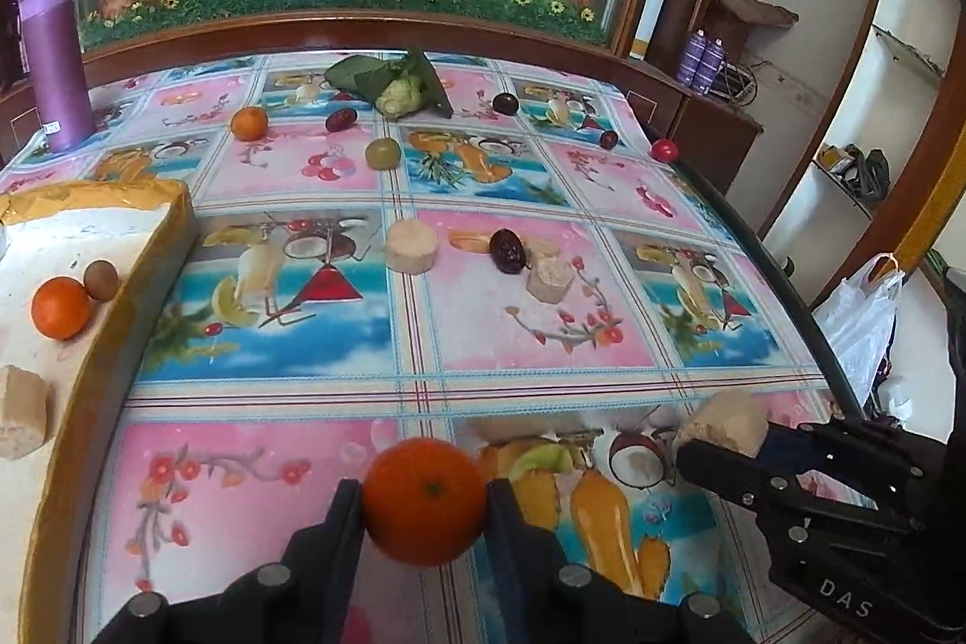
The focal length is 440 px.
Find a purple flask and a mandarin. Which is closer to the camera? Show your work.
Purple flask: at (684, 71), depth ≈ 96.1 cm
Mandarin: at (422, 490), depth ≈ 10.5 cm
Depths: 10.5 < 96.1
Closer: mandarin
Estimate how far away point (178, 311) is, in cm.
20.0
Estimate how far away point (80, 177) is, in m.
0.275
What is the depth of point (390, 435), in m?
0.178
